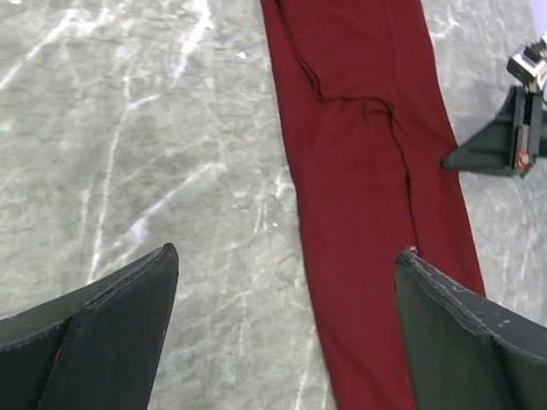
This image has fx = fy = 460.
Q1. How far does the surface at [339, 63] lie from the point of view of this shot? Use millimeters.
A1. About 474 mm

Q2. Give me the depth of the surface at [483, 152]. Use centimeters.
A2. About 51.7 cm

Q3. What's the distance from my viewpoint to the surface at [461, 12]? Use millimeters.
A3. About 633 mm

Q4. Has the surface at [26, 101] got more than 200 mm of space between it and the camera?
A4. Yes

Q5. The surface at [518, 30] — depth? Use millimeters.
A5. About 721 mm

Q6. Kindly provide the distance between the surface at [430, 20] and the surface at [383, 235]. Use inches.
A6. About 12.3 in

